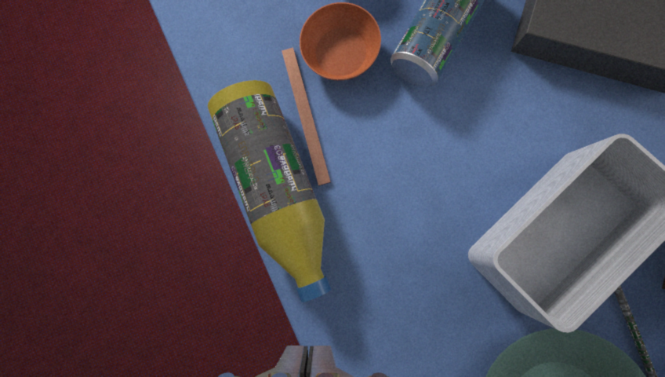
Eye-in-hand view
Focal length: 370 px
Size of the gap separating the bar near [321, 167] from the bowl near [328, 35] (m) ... 0.016
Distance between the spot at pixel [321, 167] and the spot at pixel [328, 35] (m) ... 0.148
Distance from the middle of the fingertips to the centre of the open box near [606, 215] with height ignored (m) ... 0.217
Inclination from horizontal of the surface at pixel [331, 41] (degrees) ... 0
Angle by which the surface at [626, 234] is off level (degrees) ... 90
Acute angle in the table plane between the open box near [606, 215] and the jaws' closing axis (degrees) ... 43
